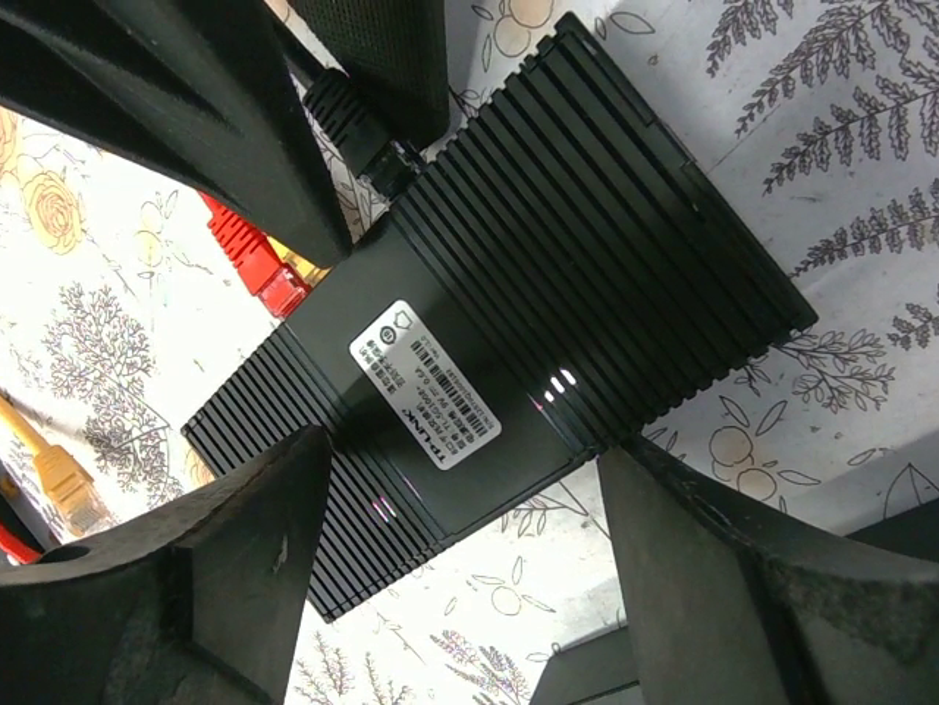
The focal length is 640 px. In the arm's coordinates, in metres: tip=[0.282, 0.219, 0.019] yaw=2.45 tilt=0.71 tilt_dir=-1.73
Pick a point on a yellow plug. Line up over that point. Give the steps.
Yellow plug: pixel (65, 478)
Where the gripper would land: (463, 437)
Gap right in the picture: about -0.149 m
Gap up in the picture: about -0.039 m
Picture right, in the arm's axes = (cos(yaw), sin(yaw)) = (cos(2.45), sin(2.45)) = (-0.770, 0.638)
Picture up, in the arm's axes = (-sin(yaw), cos(yaw)) = (-0.638, -0.770)
Move = gap right * picture right + gap up * picture up = -0.149 * (-0.770, 0.638) + (-0.039) * (-0.638, -0.770) = (0.140, -0.065) m
Target = tip + move = (0.282, 0.219) + (0.140, -0.065) = (0.422, 0.154) m
Distance to move = sqrt(0.140^2 + (-0.065)^2) = 0.154 m
Lined up before moving (within 0.02 m)? 0.154 >= 0.02, so no
